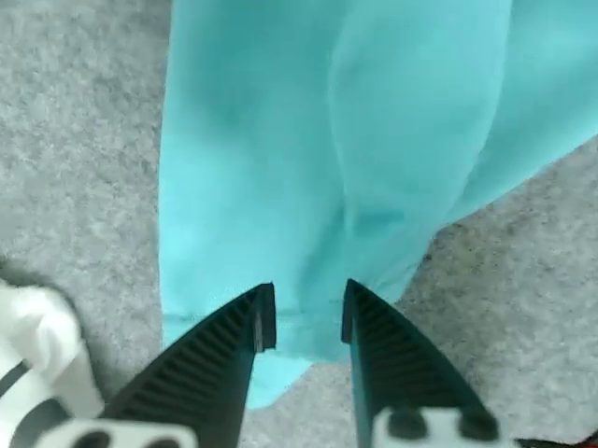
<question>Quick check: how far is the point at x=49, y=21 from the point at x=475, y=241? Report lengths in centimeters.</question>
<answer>19.1 cm</answer>
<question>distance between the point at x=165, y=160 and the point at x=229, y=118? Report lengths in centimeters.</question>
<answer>3.2 cm</answer>
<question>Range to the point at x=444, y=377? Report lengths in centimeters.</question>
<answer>8.9 cm</answer>
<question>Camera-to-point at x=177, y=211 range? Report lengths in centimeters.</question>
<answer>18.2 cm</answer>
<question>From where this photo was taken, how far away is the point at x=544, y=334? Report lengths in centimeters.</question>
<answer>20.5 cm</answer>
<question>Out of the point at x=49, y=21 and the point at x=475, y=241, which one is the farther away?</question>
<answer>The point at x=475, y=241</answer>
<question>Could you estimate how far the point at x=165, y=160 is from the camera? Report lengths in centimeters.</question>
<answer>17.3 cm</answer>
